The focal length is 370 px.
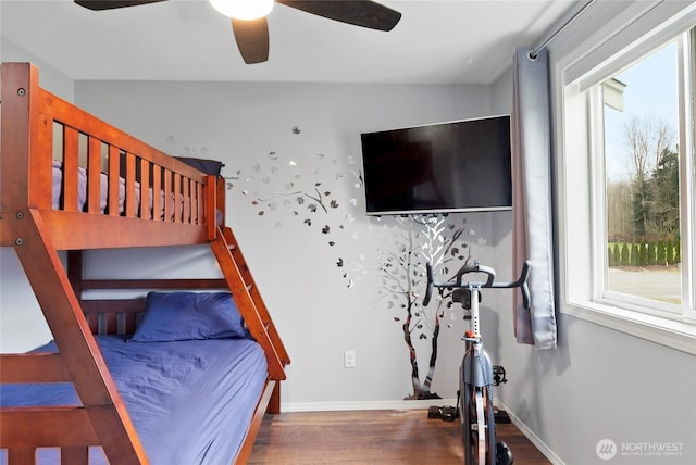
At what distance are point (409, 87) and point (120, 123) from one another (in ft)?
7.49

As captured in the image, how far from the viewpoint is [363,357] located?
2904 mm

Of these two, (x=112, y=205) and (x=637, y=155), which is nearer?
(x=112, y=205)

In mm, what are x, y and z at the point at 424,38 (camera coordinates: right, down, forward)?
(475, -1202, 2312)

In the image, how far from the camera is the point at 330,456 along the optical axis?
221cm

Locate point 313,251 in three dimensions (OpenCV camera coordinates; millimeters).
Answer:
(-268, 149, 2918)

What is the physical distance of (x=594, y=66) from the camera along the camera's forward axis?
1818 millimetres

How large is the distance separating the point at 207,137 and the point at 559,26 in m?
2.46

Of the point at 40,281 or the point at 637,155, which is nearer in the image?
the point at 40,281

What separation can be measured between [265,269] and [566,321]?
2.03 metres

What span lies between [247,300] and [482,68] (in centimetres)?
233

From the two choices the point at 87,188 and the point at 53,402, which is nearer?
the point at 87,188

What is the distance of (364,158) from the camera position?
2.79m

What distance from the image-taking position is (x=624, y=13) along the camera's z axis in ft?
5.27

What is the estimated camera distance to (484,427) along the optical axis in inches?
72.1

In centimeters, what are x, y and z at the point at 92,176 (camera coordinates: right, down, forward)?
(-82, -18, 120)

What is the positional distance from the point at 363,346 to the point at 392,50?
2.14 meters

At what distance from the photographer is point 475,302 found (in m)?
1.98

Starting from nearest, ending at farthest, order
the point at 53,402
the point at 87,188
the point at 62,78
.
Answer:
the point at 87,188
the point at 53,402
the point at 62,78

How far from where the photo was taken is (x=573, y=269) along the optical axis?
205 centimetres

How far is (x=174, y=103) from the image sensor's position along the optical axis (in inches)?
115

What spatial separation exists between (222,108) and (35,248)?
2297 millimetres

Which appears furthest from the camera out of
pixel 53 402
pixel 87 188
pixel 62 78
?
pixel 62 78
